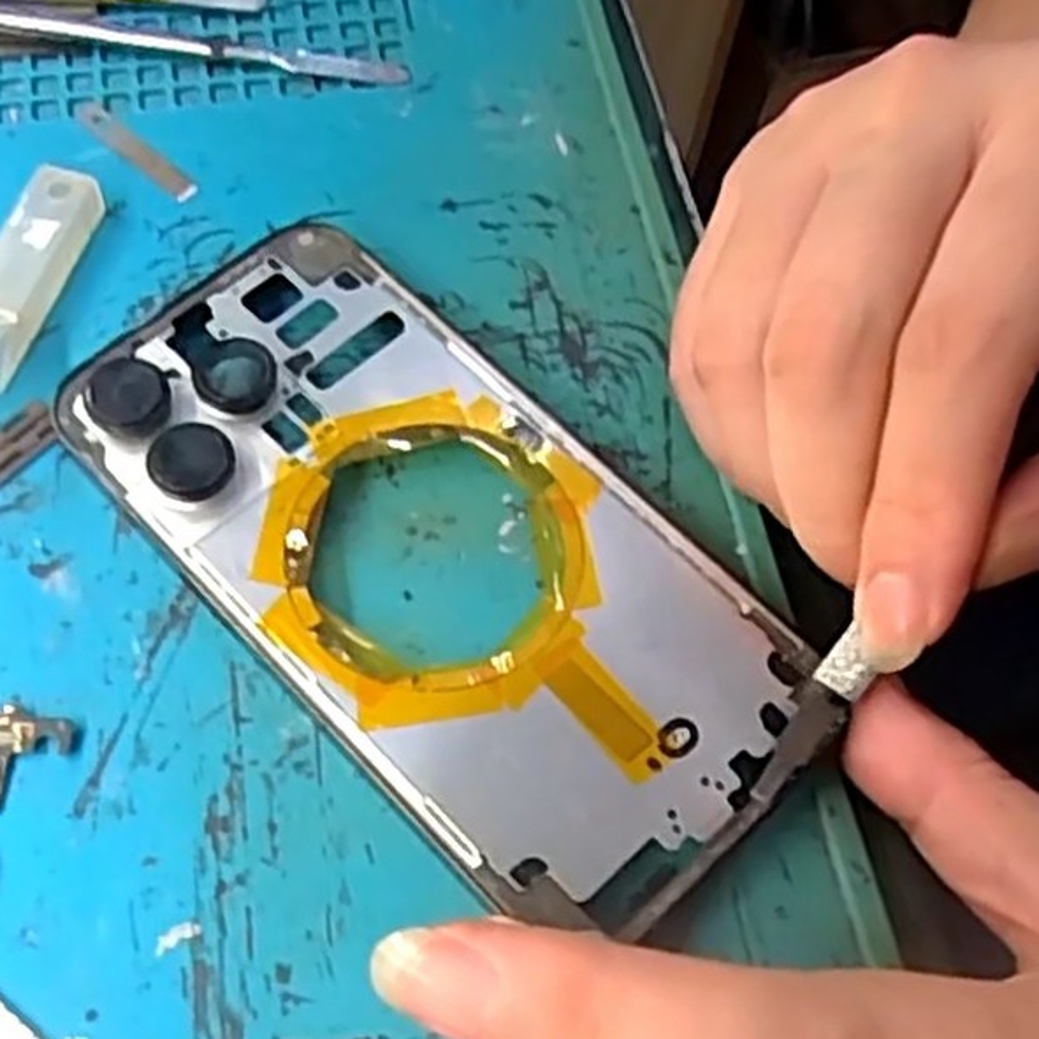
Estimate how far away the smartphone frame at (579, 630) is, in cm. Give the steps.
Edges: (164, 305), (725, 860)
True span ≈ 14.0 cm
Apparent span = √((725 - 164)² + (860 - 305)²) = 789 px
Focal length ≈ 1150 px
Distance = focal length · true span / apparent span = 1150 · 14.0 / 789 = 20.4 cm
